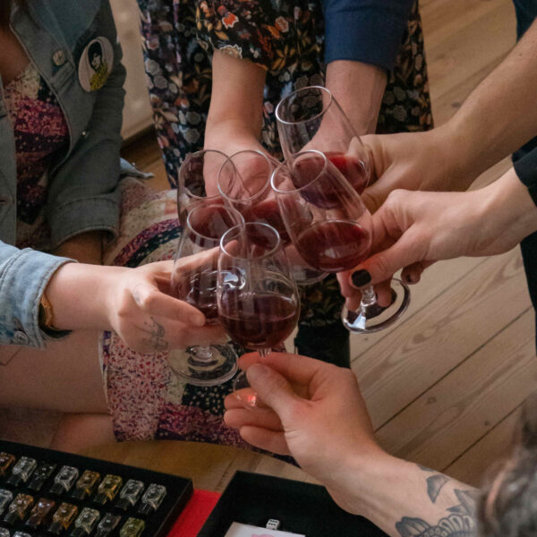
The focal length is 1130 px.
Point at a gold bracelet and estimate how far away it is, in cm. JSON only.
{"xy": [46, 314], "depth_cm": 102.8}
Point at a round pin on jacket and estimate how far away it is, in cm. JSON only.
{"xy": [96, 64], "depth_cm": 129.9}
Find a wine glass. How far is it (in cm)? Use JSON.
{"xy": [202, 291], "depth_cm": 96.9}
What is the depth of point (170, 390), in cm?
109.0
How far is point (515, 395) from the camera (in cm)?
153.0
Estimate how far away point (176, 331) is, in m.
0.963
